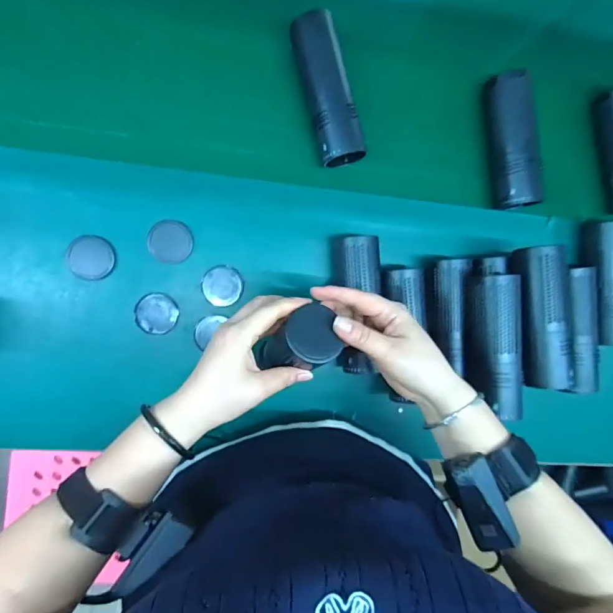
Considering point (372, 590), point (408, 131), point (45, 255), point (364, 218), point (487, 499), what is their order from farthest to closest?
point (408, 131)
point (364, 218)
point (45, 255)
point (487, 499)
point (372, 590)

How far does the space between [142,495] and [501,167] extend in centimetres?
54.2

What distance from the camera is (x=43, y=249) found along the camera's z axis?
0.45 meters

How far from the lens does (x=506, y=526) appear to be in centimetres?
29.6

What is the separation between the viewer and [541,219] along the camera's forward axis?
0.55 metres

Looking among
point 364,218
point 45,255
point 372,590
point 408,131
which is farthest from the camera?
point 408,131

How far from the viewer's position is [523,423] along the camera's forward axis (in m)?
1.20

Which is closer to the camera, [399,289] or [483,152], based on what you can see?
[399,289]

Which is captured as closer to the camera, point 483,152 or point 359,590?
point 359,590

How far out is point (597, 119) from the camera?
0.55 m

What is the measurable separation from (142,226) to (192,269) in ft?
0.26

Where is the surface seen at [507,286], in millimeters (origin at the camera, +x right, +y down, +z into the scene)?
(223, -22, 435)

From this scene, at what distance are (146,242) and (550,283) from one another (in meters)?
0.47

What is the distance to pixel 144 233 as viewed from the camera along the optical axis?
0.47 m

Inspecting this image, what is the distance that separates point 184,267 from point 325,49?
0.999 ft

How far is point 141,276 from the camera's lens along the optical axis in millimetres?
471

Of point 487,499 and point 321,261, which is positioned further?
point 321,261

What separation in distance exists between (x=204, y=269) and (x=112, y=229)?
0.12m

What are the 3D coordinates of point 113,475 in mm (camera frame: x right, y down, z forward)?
(-144, 126, 293)

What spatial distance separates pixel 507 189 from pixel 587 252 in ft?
0.51

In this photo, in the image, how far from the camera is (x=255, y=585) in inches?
7.24

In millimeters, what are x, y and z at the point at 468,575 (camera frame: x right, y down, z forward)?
(82, 136, 198)

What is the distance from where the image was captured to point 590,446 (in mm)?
1053
